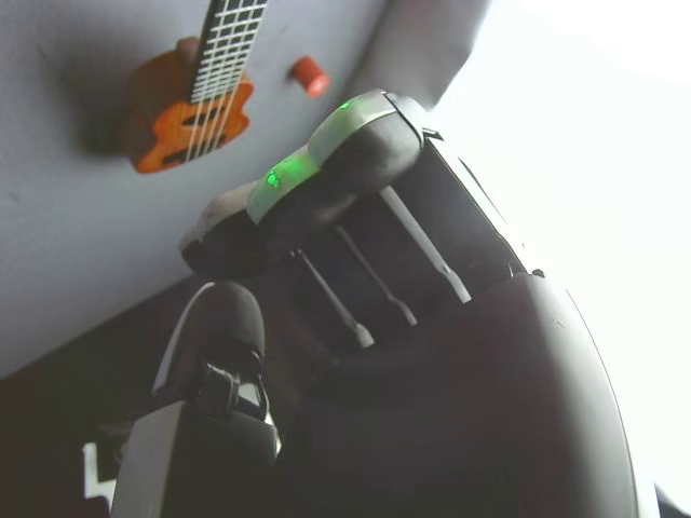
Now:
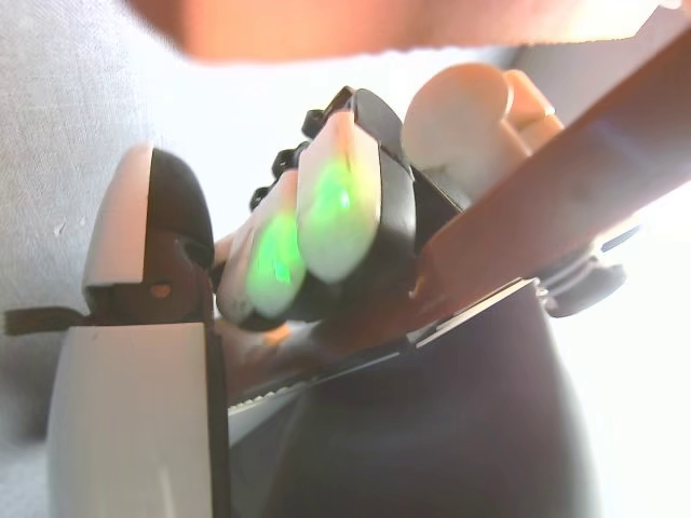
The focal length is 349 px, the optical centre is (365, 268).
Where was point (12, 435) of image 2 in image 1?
[19, 154]
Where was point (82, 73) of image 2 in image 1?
out of view
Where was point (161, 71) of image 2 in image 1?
out of view
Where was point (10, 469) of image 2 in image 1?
[23, 190]
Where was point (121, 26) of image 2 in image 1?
out of view
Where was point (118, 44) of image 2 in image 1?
out of view
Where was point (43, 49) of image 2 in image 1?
out of view
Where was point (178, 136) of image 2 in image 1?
out of view
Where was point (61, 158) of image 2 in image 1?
out of view
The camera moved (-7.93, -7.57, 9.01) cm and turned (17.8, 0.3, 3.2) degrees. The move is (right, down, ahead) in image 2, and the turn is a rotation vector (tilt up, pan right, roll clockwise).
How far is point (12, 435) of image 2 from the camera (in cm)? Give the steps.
Same point in image 1: (19, 154)
Lens distortion: too large to triangulate
Estimated depth ≈ 17.5 cm
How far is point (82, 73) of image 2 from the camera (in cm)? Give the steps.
Same point in image 1: out of view, so can't triangulate
Estimated depth ≈ 9.8 cm
